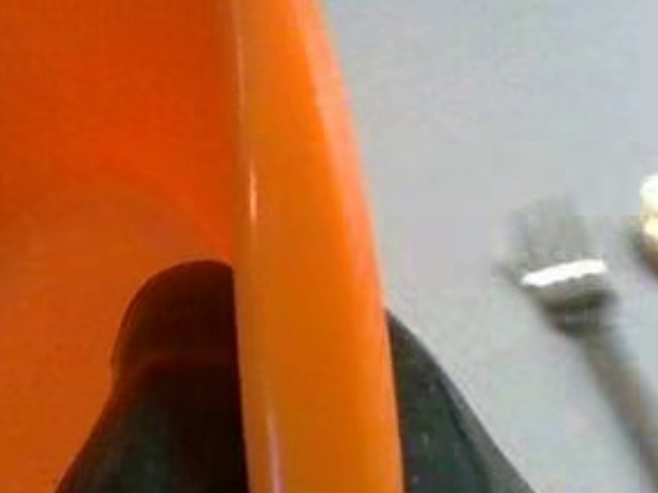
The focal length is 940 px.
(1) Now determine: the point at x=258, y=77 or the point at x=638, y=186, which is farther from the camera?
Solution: point at x=638, y=186
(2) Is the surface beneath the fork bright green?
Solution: No, the surface beneath the fork is pale grey.
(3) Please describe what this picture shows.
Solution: A glossy orange object with a thick rim fills the left side of the view, with dark gripper parts at the bottom and a blurry fork on a pale grey surface to the right.
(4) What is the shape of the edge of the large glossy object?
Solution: Smooth, rounded and gently curved
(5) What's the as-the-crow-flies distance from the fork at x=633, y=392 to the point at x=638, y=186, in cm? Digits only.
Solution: 10.8
